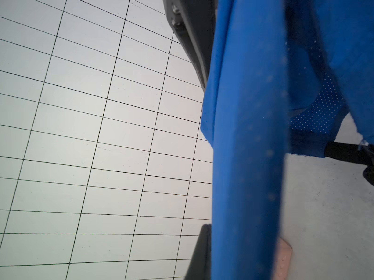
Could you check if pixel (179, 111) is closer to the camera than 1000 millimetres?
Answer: Yes
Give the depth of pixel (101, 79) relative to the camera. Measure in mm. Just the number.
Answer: 529
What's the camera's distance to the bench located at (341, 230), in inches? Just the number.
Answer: 7.9
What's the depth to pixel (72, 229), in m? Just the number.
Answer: 0.472
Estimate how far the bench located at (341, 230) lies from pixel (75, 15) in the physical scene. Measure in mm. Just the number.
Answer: 801
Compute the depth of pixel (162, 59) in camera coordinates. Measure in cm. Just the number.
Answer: 59.2
